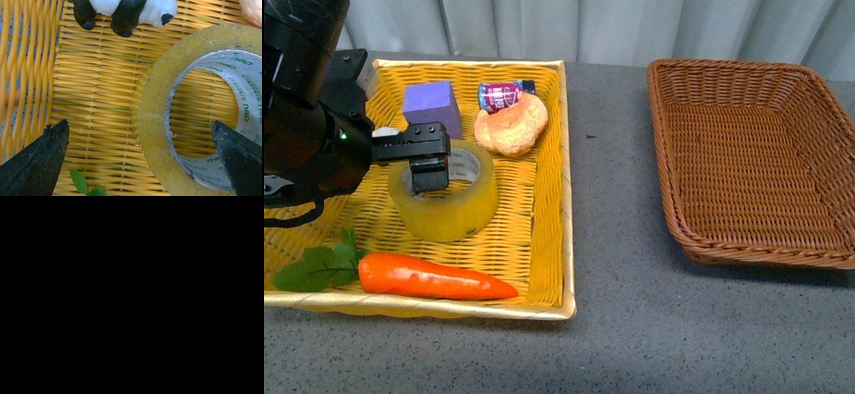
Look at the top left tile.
How far sideways, vertically and forward or back is the panda toy @ (123, 6) from the tool tip?
[A] left 1.0 centimetres, down 6.1 centimetres and forward 4.1 centimetres
[B] left 1.0 centimetres, up 6.1 centimetres and forward 4.1 centimetres
-> B
How far is the tape @ (156, 119) from the tool's pointing line, up or down, in the wrist camera image, in centimeters?
-> up 1.0 centimetres
Sideways, where's the tape @ (156, 119) compared to the fingertips, in centimeters?
-> right 0.7 centimetres
Depth reading at the tape @ (156, 119)?
[A] 6.5 centimetres
[B] 4.6 centimetres
[C] 9.2 centimetres
[D] 13.1 centimetres
-> C
